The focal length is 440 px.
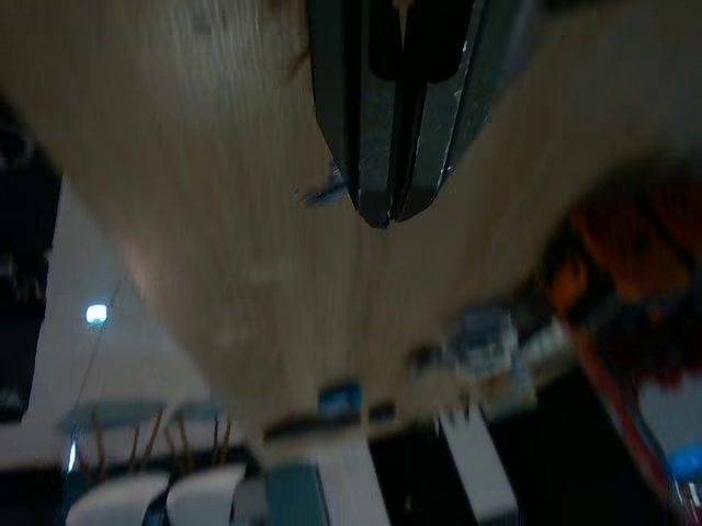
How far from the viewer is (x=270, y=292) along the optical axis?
1.065 ft

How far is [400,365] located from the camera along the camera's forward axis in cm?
56.7

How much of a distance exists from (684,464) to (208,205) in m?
0.466

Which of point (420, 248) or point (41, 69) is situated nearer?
point (41, 69)

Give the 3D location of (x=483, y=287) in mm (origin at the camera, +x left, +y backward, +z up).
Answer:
(-130, -425, -15)

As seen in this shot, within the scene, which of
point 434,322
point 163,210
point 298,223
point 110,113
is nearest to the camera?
point 110,113

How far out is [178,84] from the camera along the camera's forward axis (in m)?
0.169

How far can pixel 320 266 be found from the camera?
1.029 ft

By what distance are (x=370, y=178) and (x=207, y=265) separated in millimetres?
214

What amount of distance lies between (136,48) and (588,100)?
228 millimetres

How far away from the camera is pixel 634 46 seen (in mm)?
217

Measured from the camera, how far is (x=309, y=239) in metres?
0.281

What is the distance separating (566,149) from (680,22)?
82 mm

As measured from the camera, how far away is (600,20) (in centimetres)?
19.7

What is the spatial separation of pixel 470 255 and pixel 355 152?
30.0cm

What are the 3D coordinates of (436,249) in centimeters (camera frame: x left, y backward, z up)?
(-6.6, -33.8, 1.8)

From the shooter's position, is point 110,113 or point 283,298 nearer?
point 110,113

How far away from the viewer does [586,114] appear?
0.252 m

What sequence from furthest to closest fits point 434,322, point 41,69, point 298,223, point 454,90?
point 434,322 → point 298,223 → point 41,69 → point 454,90

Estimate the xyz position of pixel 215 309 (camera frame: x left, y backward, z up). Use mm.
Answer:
(101, -325, -28)

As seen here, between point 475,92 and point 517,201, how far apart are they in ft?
0.865

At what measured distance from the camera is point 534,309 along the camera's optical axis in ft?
1.505
